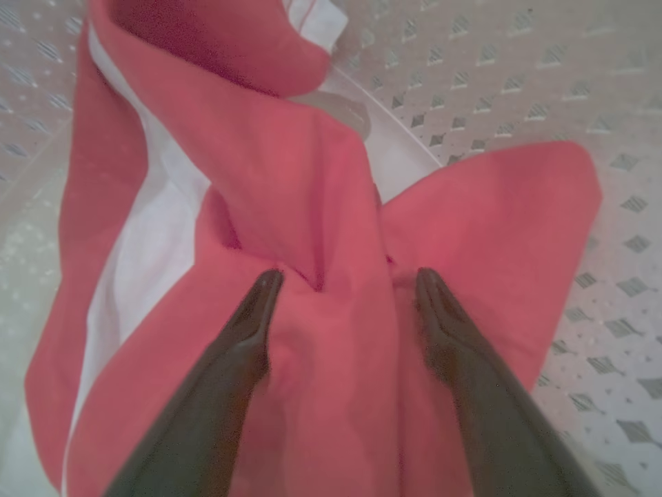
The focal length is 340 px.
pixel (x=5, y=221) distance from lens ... 146 millimeters.
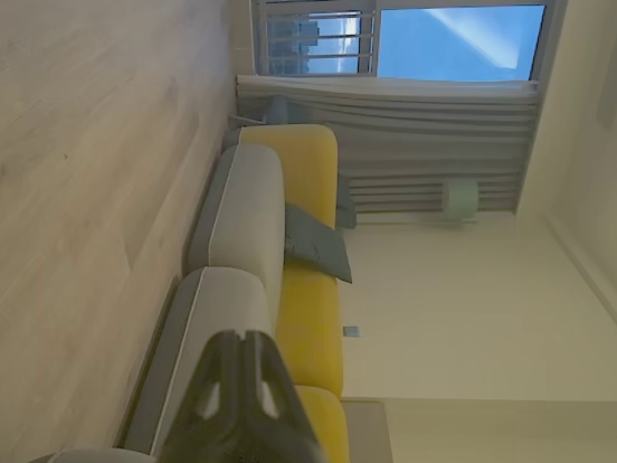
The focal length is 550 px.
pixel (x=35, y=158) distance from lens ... 991 millimeters.
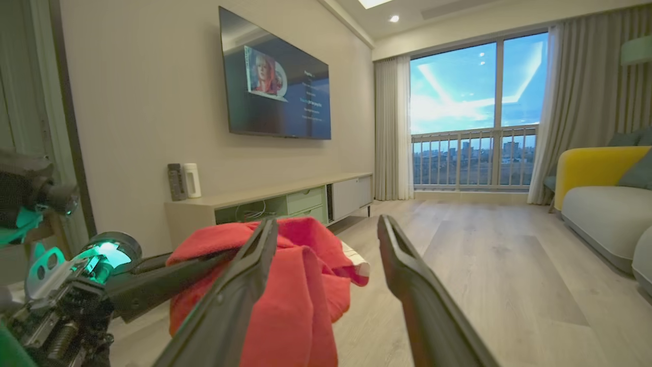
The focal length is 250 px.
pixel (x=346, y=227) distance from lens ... 2503 millimeters.
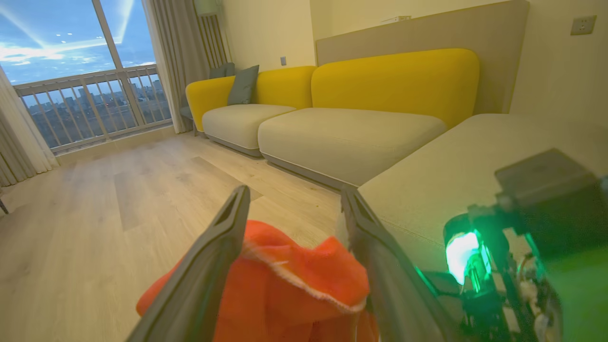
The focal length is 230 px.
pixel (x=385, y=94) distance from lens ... 1554 millimeters.
